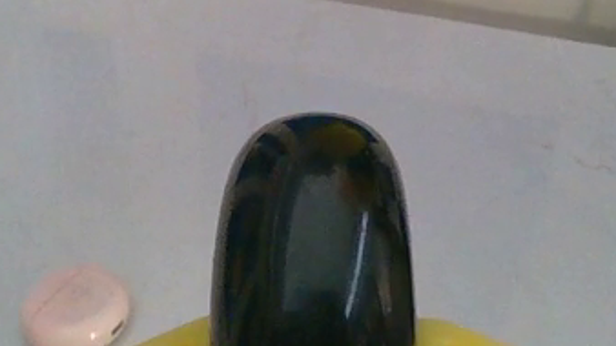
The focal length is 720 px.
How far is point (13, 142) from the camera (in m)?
0.474
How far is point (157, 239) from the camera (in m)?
0.401
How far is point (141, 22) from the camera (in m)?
0.634
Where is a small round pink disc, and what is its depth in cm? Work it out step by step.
Pixel: (75, 310)
Endpoints: (22, 330), (131, 294)
Size in pixels = √((131 - 22)² + (330 - 294)²) = 115 px
True size ≈ 5.0 cm
Depth = focal length · true size / size in pixels = 720 · 5.0 / 115 = 31.3 cm
